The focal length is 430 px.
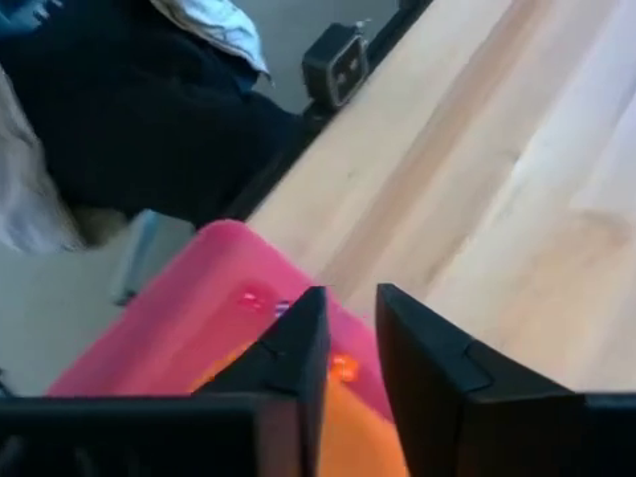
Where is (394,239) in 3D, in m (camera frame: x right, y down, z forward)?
(0.054, 0.000, 0.307)

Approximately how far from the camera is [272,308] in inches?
11.59

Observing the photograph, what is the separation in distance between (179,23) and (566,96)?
636 mm

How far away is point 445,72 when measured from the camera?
0.361 metres

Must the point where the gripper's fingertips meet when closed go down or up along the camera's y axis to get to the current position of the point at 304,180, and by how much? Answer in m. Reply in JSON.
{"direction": "up", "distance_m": 0.063}

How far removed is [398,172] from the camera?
32.8 cm

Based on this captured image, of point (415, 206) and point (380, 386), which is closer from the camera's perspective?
point (380, 386)

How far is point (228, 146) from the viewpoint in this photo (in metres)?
0.606

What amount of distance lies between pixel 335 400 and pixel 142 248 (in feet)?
3.323

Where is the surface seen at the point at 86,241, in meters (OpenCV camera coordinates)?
(-0.403, 0.006, 0.749)

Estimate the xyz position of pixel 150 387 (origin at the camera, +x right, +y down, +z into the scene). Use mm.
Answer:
(-110, 98, 283)

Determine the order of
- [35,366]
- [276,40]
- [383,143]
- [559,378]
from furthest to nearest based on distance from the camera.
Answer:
[276,40] → [35,366] → [383,143] → [559,378]

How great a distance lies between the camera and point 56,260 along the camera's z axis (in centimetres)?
132.1

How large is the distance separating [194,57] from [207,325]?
561 millimetres

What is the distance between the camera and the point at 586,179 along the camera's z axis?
0.305 metres

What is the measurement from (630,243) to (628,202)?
0.031 meters

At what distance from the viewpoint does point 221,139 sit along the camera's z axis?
607 millimetres

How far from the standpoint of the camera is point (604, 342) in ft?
0.856

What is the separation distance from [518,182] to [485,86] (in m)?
0.092

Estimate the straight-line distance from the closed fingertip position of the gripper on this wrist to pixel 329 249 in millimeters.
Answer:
201

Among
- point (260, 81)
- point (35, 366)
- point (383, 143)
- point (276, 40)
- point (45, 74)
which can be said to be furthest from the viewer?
point (276, 40)

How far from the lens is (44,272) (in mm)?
1310

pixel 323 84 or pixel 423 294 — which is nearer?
pixel 423 294

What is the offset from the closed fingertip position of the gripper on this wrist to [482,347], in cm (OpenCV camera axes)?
(1.7, 0.0, -3.6)

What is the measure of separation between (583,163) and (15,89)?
2.323ft

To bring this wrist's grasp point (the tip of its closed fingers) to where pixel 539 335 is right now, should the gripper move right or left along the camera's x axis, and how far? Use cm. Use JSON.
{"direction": "right", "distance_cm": 12.8}

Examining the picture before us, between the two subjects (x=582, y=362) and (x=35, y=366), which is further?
(x=35, y=366)
